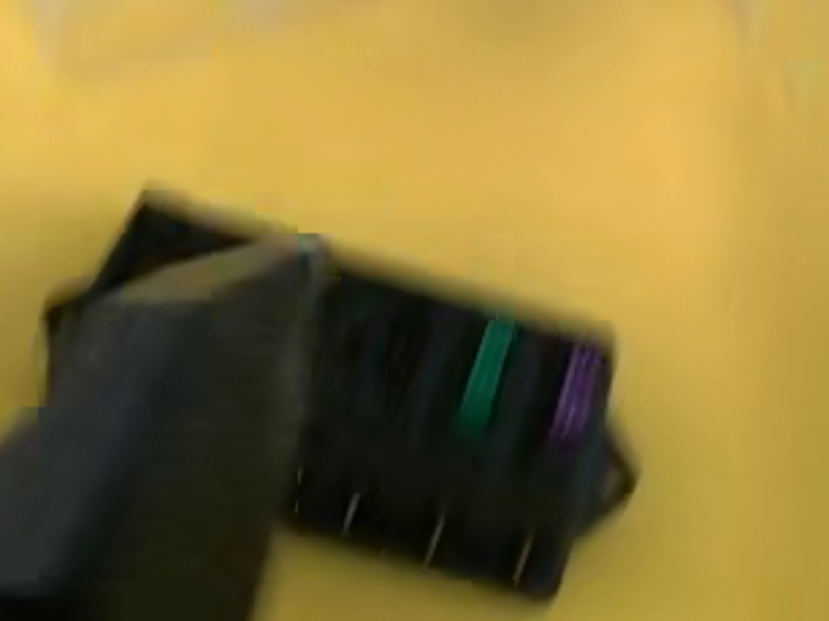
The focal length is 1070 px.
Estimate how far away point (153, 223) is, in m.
0.20
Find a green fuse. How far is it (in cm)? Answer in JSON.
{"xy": [486, 375], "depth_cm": 18.8}
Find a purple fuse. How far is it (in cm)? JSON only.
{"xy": [578, 391], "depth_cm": 19.0}
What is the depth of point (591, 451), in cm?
18.6
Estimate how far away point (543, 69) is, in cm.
26.9
